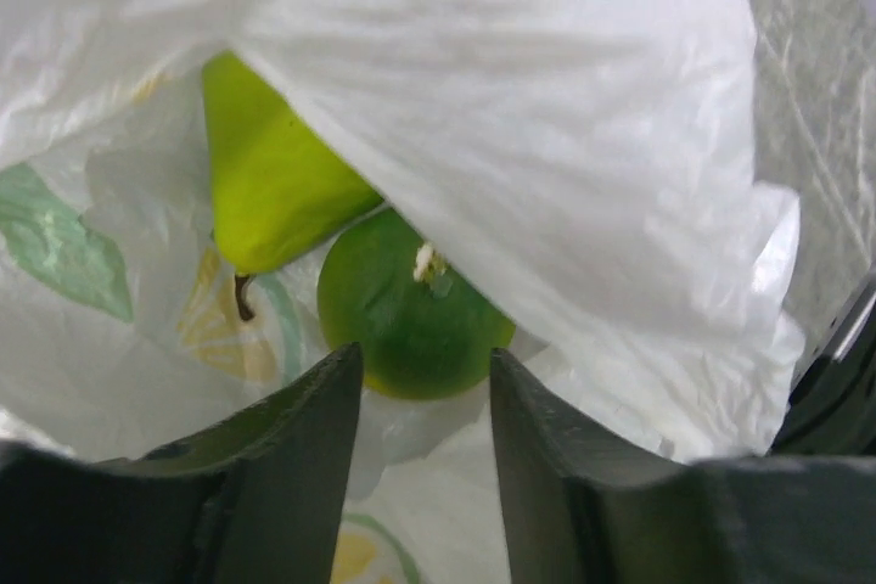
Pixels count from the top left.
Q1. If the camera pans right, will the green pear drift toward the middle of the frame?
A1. no

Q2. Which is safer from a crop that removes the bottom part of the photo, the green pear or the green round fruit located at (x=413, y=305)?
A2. the green pear

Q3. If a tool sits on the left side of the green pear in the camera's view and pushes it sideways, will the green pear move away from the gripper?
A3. no

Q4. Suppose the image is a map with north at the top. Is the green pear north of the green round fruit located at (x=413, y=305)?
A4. yes

